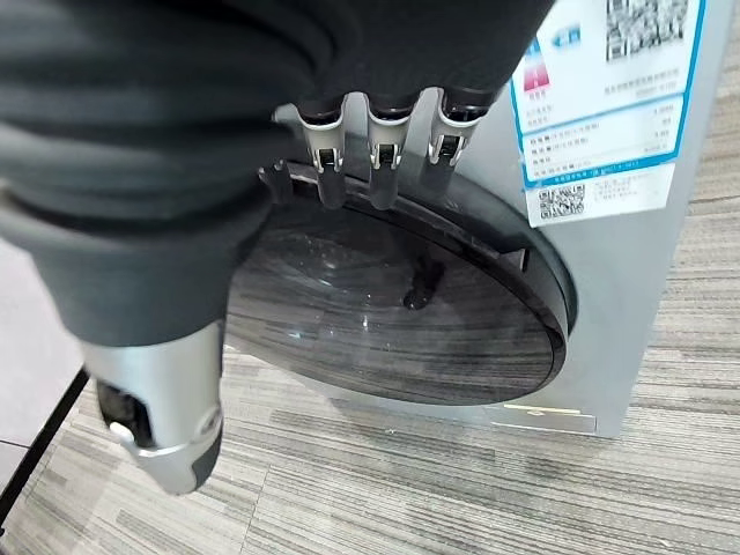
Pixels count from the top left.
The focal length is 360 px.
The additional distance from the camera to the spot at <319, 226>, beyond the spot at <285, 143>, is 0.164 m.
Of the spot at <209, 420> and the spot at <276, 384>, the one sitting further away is the spot at <276, 384>.
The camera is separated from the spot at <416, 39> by 0.064 m.
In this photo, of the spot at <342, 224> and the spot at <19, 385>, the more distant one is the spot at <19, 385>.
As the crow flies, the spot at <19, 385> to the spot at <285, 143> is 1.546 m.
